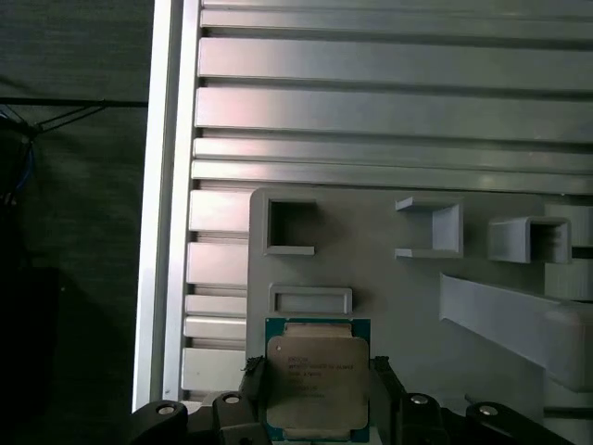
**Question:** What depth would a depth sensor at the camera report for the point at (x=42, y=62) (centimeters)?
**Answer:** 116.7 centimeters

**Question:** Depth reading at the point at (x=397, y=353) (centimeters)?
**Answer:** 26.6 centimeters

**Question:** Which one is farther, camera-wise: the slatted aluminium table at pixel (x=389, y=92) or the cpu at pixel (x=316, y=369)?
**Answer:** the slatted aluminium table

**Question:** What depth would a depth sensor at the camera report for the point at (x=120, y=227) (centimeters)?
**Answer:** 112.2 centimeters

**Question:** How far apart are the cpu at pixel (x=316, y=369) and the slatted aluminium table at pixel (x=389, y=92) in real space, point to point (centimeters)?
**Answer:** 21.7 centimeters

